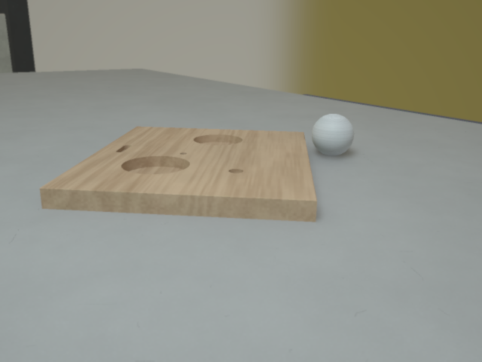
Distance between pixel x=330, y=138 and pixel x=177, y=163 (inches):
6
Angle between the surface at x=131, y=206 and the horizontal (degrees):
90
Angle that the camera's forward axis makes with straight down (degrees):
72
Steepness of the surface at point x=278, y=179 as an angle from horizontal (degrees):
0
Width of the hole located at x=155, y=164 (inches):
2
